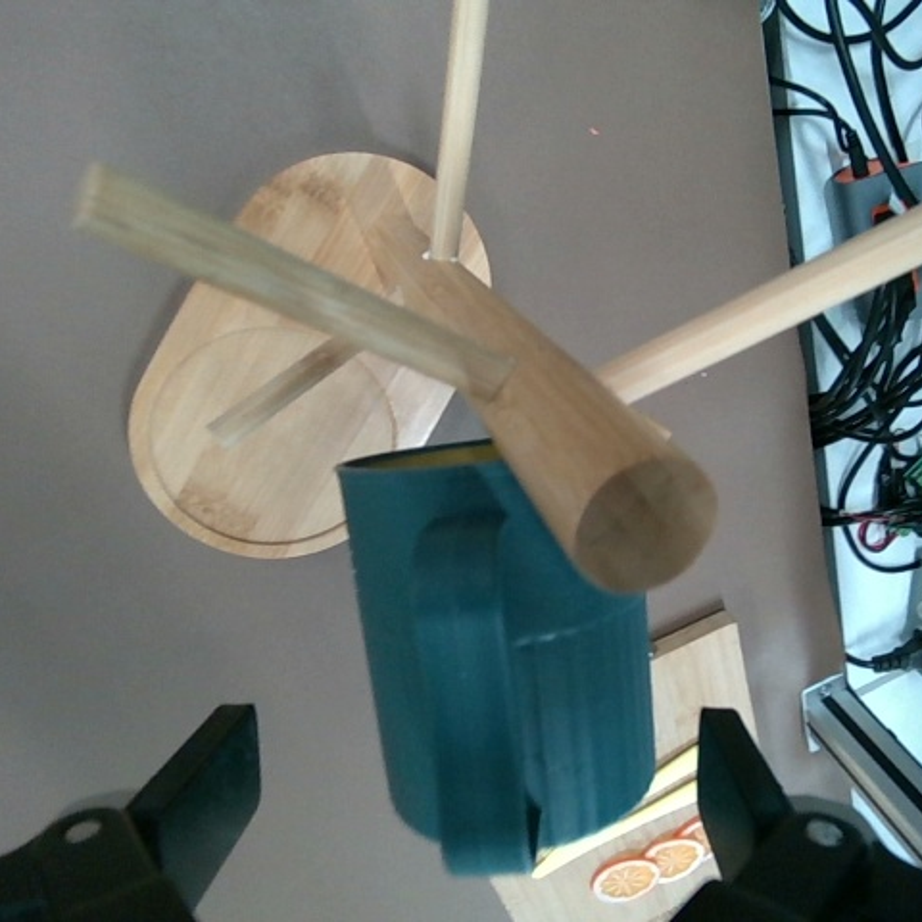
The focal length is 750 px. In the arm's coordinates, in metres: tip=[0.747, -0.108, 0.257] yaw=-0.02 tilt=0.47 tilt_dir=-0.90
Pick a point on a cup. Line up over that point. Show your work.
Cup: pixel (500, 673)
Going straight down, the gripper lands at: (477, 750)
Gap right in the picture ≈ 0.003 m
Gap up in the picture ≈ 0.027 m
Picture right, in the arm's axes = (cos(yaw), sin(yaw)) = (cos(-0.02), sin(-0.02)) = (1.000, -0.020)
Picture up, in the arm's axes = (-sin(yaw), cos(yaw)) = (0.020, 1.000)
Move = gap right × picture right + gap up × picture up = 0.003 × (1.000, -0.020) + 0.027 × (0.020, 1.000) = (0.004, 0.027) m
Goal = tip + move = (0.747, -0.108) + (0.004, 0.027) = (0.751, -0.081) m
Distance to move = √(0.004² + 0.027²) = 0.027 m
Lined up to begin with (within 0.02 m)? 0.027 ≥ 0.02, so no
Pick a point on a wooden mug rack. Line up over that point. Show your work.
Wooden mug rack: pixel (558, 423)
Going straight down, the gripper lands at: (477, 750)
Gap right in the picture ≈ 0.014 m
Gap up in the picture ≈ 0.079 m
Picture right, in the arm's axes = (cos(yaw), sin(yaw)) = (cos(-0.02), sin(-0.02)) = (1.000, -0.020)
Picture up, in the arm's axes = (-sin(yaw), cos(yaw)) = (0.020, 1.000)
Move = gap right × picture right + gap up × picture up = 0.014 × (1.000, -0.020) + 0.079 × (0.020, 1.000) = (0.016, 0.079) m
Goal = tip + move = (0.747, -0.108) + (0.016, 0.079) = (0.763, -0.029) m
Distance to move = √(0.016² + 0.079²) = 0.081 m
Lined up to begin with (within 0.02 m)? 0.081 ≥ 0.02, so no
